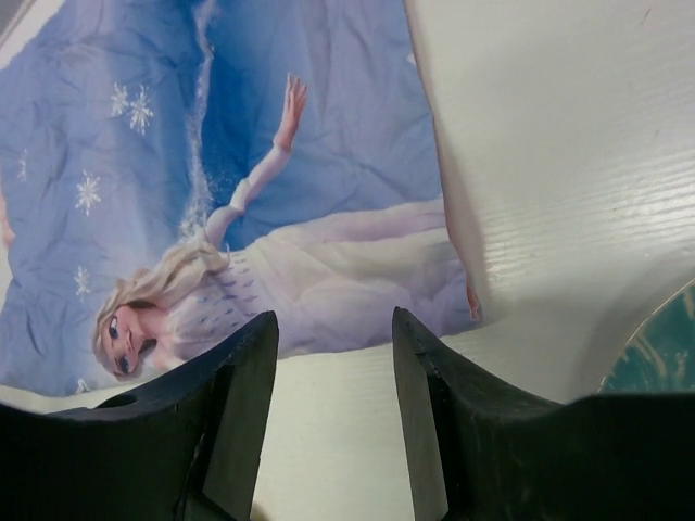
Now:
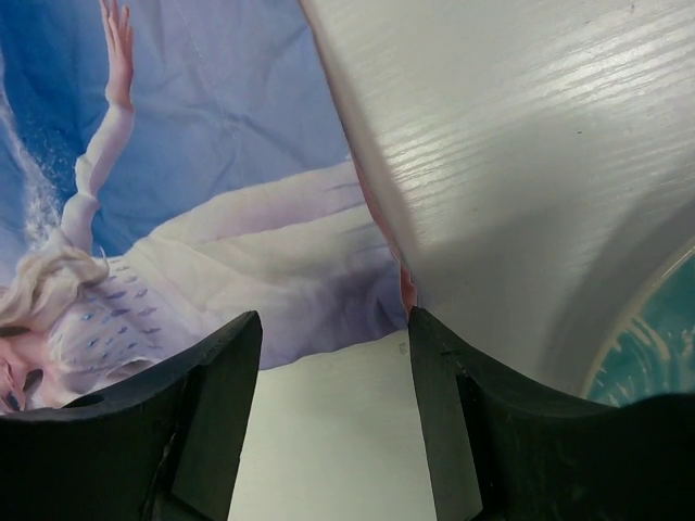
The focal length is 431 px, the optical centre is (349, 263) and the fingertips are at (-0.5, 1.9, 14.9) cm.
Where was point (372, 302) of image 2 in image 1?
[438, 302]
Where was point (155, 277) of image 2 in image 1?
[265, 269]
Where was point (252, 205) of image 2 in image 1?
[359, 222]
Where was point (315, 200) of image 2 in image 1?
[409, 222]
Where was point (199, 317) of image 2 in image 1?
[291, 306]
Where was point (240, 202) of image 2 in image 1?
[351, 219]
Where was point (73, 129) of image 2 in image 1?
[243, 159]
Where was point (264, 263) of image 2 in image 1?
[356, 265]
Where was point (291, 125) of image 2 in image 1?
[404, 173]
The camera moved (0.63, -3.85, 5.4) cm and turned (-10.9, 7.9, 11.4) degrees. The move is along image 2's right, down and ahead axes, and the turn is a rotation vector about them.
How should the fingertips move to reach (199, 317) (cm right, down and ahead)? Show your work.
In image 1: (291, 306)
Lens distortion: small
Without the rotation = (291, 306) rotated by (10.9, -7.9, -11.4) degrees = (231, 241)
Shift in y = 241 − 317 = -76 px
Pixels from centre = 241 − 263 = -22 px
Depth = (focal length × move down − pixels from centre × move ahead) / shift = (431 × (-3.85) − (-22) × 5.4) / (-76) = (-1659.35 − (-118.8)) / (-76) = -1540.55 / (-76) = 20.3 cm
Right of the camera = (x − centre x) × depth / focal length = (199 − 349) × 20.3 / 431 = -7.1 cm
Down from the camera = (y − centre y) × depth / focal length = (317 − 263) × 20.3 / 431 = 2.5 cm
Offset = (right, down, depth) − fingertips = (-7.1, 2.5, 20.3) − (-0.5, 1.9, 14.9) = (-6.6, 0.6, 5.4) cm
Is that point where the fingertips would close? no
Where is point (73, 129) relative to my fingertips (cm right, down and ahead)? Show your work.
In image 1: (243, 159)
Lens distortion: small
Without the rotation = (243, 159) rotated by (10.9, -7.9, -11.4) degrees = (138, 92)
Shift in x = 138 − 73 = 65 px
Pixels from centre = 138 − 349 = -211 px
Depth = (focal length × move right − pixels from centre × move ahead) / shift = (431 × 0.63 − (-211) × 5.4) / 65 = (271.53 − (-1139.4)) / 65 = 1410.93 / 65 = 21.7 cm
Right of the camera ≈ -14.1 cm
Down from the camera ≈ -6.9 cm
Offset = (right, down, depth) − fingertips = (-14.1, -6.9, 21.7) − (-0.5, 1.9, 14.9) = (-13.6, -8.8, 6.8) cm
Is that point where the fingertips would close? no
